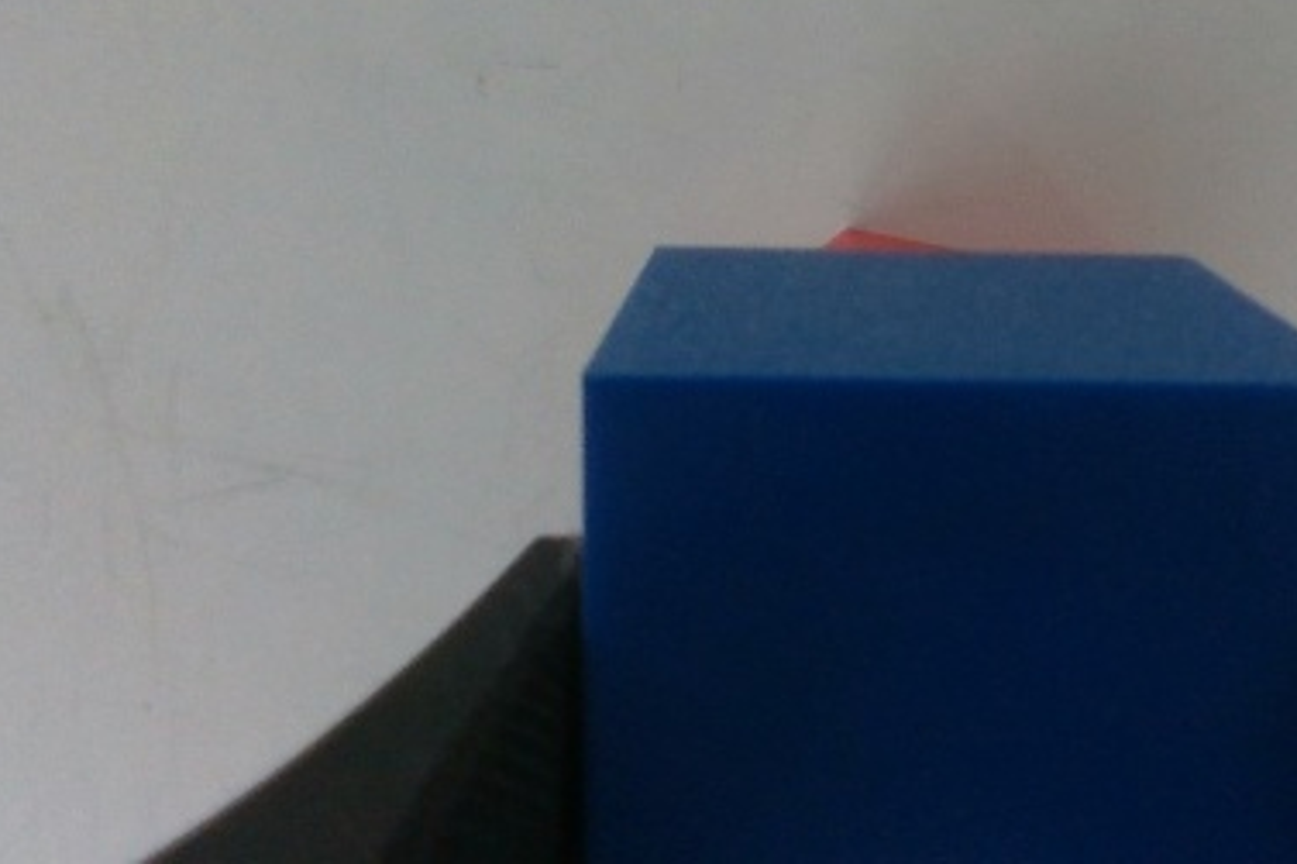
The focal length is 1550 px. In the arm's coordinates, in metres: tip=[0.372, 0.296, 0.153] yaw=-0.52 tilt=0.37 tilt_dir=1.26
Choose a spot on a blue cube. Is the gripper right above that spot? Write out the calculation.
Blue cube: at (975, 586)
Going straight down, the gripper lands at: (936, 672)
Error right in the image ~ 0.003 m
Error up in the image ~ 0.010 m
Image right, in the arm's axes = (cos(yaw), sin(yaw)) = (cos(-0.52), sin(-0.52)) = (0.868, -0.497)
Image up, in the arm's axes = (-sin(yaw), cos(yaw)) = (0.497, 0.868)
Move = error right * image right + error up * image up = 0.003 * (0.868, -0.497) + 0.010 * (0.497, 0.868) = (0.008, 0.007) m
New position = tip + move = (0.372, 0.296) + (0.008, 0.007) = (0.380, 0.303) m
Distance to move = sqrt(0.008**2 + 0.007**2) = 0.011 m
Lined up (within 0.02 m)? 0.011 < 0.02, so yes
